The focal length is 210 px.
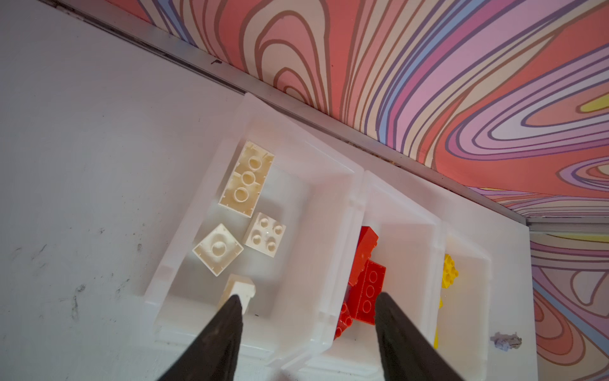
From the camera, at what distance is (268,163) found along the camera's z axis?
217 millimetres

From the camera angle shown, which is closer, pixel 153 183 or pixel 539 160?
pixel 153 183

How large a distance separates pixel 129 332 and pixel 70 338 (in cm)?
3.5

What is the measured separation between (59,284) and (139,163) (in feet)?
0.321

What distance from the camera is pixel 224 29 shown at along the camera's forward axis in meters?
0.214

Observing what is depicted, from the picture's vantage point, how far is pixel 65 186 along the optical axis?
0.539 feet

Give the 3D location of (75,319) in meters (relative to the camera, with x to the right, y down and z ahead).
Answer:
(-0.171, 0.092, 0.158)

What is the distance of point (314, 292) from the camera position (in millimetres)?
175

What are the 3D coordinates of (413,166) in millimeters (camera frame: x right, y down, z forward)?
(193, -35, 380)

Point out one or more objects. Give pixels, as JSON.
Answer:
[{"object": "small white brick", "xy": [239, 290]}]

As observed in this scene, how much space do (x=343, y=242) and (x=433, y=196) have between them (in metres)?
0.272

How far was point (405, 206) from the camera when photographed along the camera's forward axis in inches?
8.87

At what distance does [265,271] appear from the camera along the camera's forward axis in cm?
22.3

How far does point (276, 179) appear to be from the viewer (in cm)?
24.1

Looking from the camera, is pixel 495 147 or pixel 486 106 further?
pixel 495 147

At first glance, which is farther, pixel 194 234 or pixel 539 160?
pixel 539 160

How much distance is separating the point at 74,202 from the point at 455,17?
33.1cm

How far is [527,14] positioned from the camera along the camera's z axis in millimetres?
161
